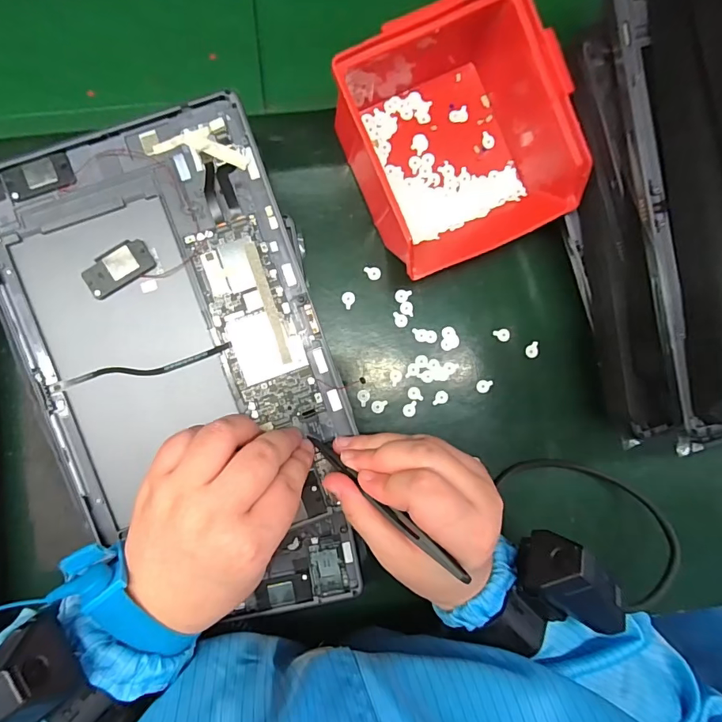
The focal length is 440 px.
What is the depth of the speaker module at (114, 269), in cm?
25.8
